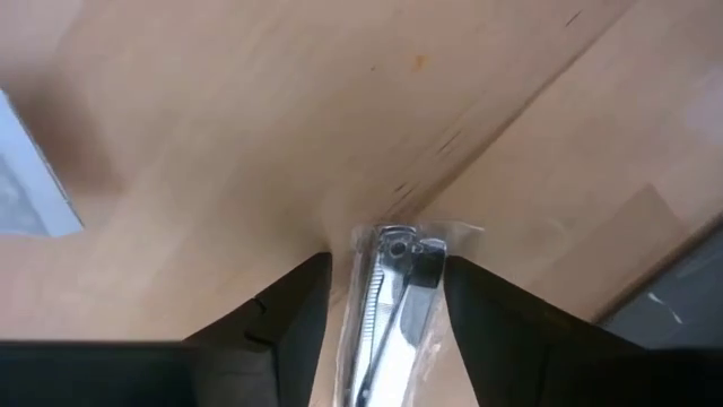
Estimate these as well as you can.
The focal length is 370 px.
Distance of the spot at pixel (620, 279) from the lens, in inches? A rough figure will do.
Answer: 5 inches
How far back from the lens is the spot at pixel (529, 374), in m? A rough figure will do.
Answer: 0.06 metres
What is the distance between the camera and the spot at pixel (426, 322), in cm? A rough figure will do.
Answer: 12 centimetres
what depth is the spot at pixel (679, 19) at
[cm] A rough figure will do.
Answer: 9 centimetres
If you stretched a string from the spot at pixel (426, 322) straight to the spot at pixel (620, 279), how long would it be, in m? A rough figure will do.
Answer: 0.07 metres
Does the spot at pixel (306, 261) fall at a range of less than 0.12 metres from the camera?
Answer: yes
